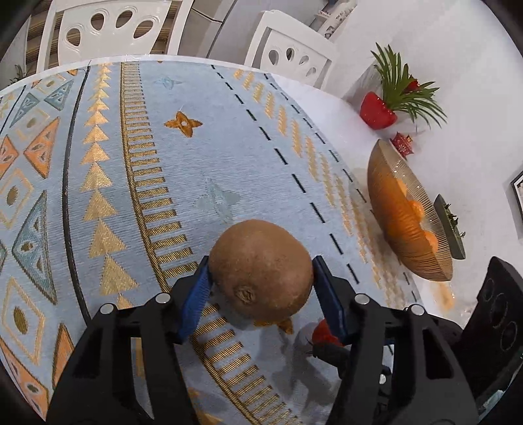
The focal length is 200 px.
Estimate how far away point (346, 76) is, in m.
0.619
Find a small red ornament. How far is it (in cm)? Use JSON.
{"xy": [402, 142], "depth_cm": 60.0}
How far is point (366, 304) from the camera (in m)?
0.070
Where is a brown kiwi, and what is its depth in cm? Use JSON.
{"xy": [260, 268], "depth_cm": 9.2}
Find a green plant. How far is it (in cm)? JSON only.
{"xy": [402, 90], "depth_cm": 48.7}
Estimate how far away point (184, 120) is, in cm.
19.6
